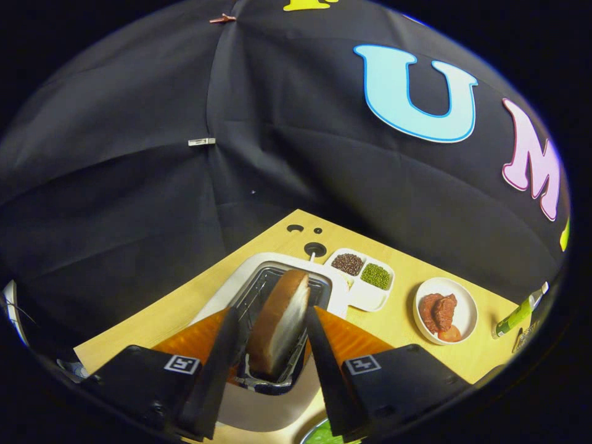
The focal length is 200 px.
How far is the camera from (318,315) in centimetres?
12.5

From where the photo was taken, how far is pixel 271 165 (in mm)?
670

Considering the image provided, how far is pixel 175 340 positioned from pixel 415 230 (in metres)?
0.590

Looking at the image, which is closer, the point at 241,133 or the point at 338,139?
the point at 338,139

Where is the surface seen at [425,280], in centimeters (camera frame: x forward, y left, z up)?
(41.6, -33.1, -16.2)

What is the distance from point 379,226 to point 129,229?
0.776 m

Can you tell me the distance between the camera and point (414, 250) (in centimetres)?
52.5

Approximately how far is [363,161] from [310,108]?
23.3 centimetres

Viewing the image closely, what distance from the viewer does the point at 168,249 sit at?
0.615 m

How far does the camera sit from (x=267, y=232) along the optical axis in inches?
20.66

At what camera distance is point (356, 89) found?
405 mm

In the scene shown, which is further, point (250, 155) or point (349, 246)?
point (250, 155)

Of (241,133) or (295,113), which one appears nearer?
(295,113)

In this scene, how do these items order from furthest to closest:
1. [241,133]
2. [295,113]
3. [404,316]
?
[241,133] > [295,113] > [404,316]

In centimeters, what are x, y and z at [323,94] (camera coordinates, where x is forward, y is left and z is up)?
(45.8, -8.6, 41.4)

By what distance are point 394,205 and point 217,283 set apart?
48.8 cm

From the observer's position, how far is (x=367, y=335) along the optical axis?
91 mm

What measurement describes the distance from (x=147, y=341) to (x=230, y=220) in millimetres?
620

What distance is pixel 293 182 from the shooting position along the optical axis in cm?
66.7

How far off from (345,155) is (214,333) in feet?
1.802

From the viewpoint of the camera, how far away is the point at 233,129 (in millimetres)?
637

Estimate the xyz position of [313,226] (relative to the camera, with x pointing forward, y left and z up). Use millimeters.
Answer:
(570, -50, -15)

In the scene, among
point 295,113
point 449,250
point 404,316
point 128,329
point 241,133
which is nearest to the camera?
point 128,329
